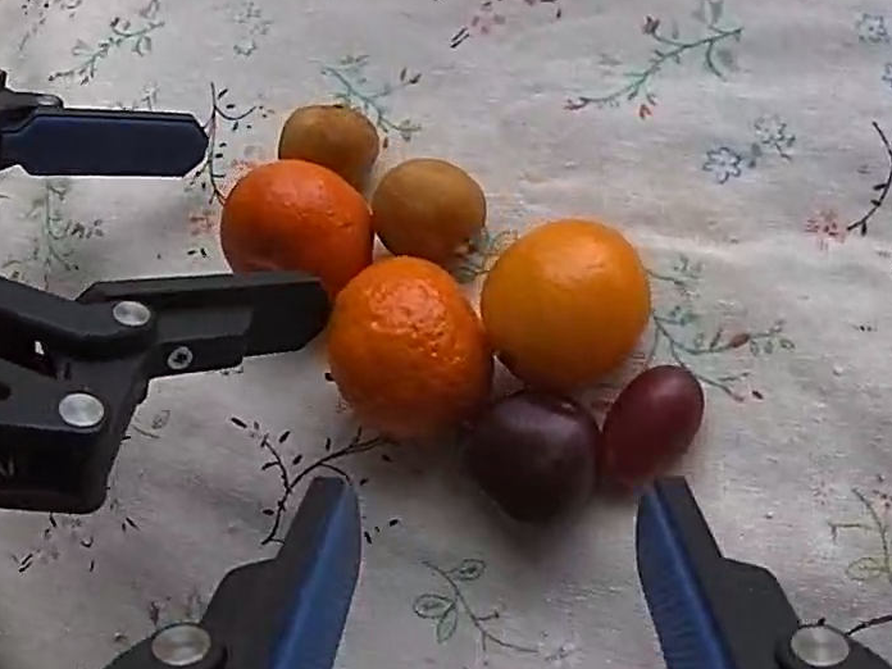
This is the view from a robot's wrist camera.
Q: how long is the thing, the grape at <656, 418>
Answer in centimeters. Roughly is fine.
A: 3
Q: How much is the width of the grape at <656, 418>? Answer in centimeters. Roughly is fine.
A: 2
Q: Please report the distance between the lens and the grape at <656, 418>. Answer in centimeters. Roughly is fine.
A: 16
